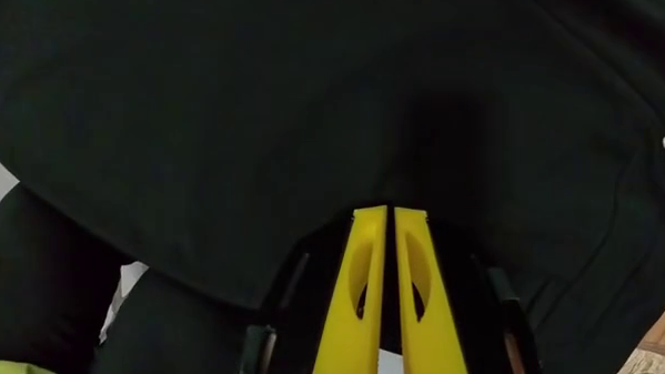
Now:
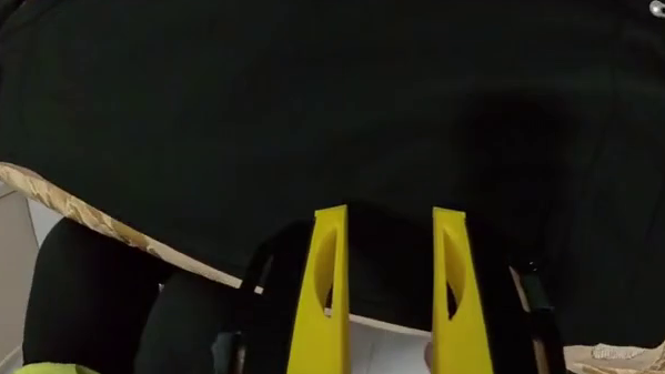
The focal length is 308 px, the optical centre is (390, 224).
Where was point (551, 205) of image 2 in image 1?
[588, 264]
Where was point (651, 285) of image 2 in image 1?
[639, 326]
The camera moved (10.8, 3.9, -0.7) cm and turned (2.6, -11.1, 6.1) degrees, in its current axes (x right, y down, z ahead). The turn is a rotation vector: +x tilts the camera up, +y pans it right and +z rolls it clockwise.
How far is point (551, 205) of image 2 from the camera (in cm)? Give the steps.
Same point in image 1: (588, 264)
Lens distortion: too large to triangulate
Depth by eye: about 21.3 cm
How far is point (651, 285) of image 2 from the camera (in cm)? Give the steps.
Same point in image 1: (639, 326)
Lens distortion: too large to triangulate
Depth by eye: about 21.2 cm
